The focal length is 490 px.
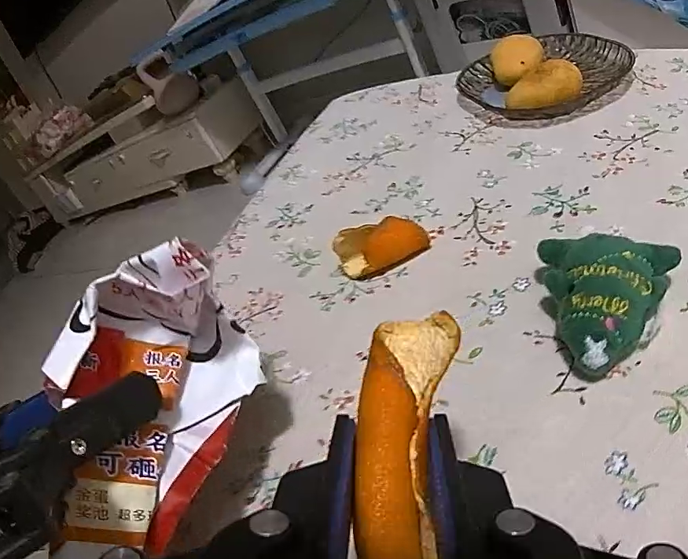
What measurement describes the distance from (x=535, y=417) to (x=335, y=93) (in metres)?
1.628

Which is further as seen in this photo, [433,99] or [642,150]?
[433,99]

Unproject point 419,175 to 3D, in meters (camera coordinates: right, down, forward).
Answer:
(0.052, -0.073, 0.330)

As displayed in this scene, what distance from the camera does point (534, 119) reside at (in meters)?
0.321

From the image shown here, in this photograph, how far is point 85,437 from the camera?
127 millimetres

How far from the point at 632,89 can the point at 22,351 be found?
84.51 inches

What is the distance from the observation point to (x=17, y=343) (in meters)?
1.784

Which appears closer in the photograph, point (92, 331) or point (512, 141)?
point (92, 331)

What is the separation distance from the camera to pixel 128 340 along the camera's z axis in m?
0.163

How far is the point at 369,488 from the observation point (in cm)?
9.7

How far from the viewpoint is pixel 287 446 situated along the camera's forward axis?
209 millimetres

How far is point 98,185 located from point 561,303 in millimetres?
2263

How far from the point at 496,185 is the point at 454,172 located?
3.9 centimetres

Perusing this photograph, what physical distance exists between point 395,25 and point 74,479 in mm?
1304

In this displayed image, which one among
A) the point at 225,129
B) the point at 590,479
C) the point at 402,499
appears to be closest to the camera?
the point at 402,499

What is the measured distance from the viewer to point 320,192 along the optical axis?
14.53 inches

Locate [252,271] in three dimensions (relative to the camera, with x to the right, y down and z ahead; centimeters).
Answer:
(-6.4, -0.6, 33.0)

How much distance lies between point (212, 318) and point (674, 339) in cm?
18.6

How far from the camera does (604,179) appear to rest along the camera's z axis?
248 mm

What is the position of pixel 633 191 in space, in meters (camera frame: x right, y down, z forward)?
(0.158, -0.052, 0.230)

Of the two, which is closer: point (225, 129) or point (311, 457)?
point (311, 457)

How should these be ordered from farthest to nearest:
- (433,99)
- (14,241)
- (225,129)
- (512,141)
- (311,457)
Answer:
1. (14,241)
2. (225,129)
3. (433,99)
4. (512,141)
5. (311,457)

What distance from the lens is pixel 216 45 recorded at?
1154 millimetres
